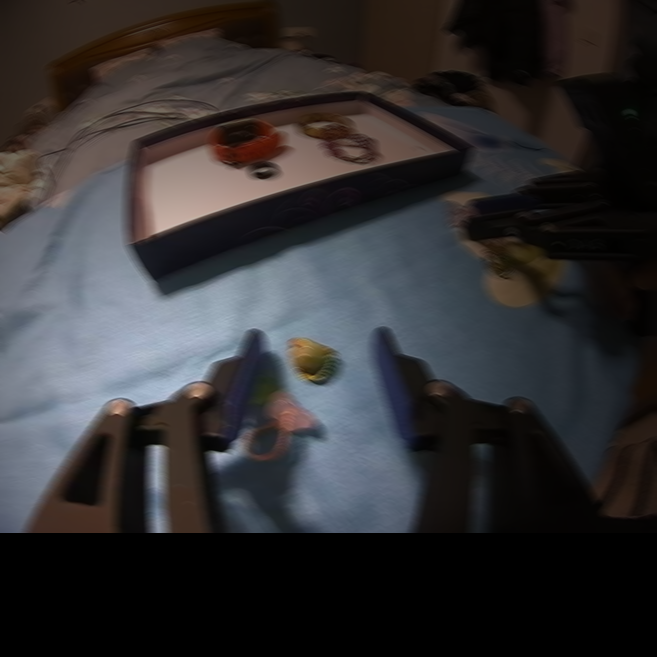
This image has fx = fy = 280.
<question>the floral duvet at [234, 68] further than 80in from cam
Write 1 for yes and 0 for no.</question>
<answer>0</answer>
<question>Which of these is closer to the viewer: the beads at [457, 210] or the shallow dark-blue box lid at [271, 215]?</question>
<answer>The shallow dark-blue box lid</answer>
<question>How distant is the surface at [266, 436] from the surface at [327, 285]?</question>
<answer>3.4in</answer>
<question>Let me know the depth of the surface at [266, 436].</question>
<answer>4.0in</answer>
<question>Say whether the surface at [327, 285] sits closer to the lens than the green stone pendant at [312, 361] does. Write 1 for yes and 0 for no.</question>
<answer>0</answer>
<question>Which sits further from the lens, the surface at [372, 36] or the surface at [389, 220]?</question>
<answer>The surface at [372, 36]</answer>
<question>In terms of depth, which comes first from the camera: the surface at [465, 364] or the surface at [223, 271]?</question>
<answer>The surface at [465, 364]</answer>
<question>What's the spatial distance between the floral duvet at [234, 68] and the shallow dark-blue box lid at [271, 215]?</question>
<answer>47.3in</answer>
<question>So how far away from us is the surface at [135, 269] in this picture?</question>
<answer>6.1in</answer>
